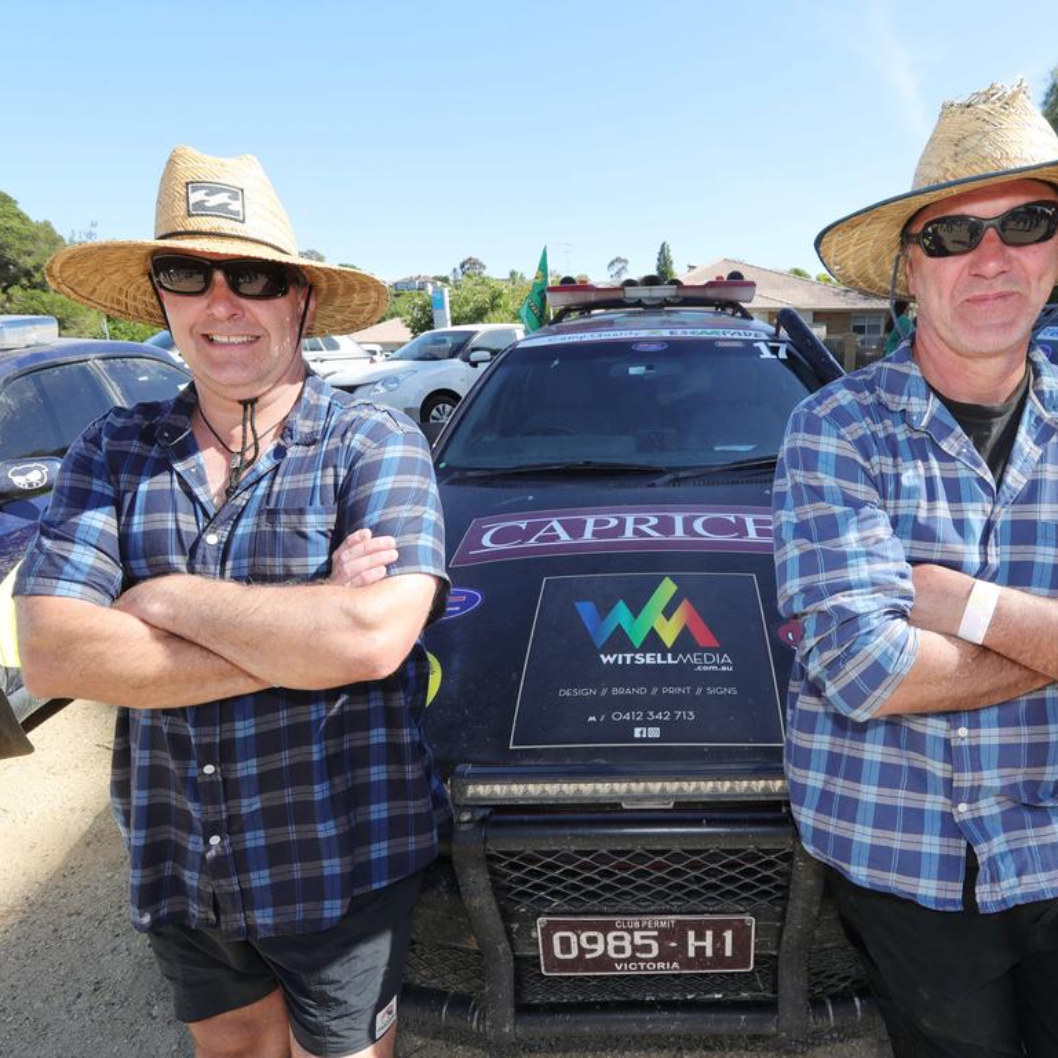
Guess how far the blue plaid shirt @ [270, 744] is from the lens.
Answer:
Approximately 1.120 m.
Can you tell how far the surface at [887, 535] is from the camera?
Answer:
Approximately 1.093 m.
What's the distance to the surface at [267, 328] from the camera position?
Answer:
Approximately 1.220 m.
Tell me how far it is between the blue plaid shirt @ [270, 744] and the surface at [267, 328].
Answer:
Approximately 0.531 m.
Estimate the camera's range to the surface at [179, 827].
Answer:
Approximately 1.146 m.
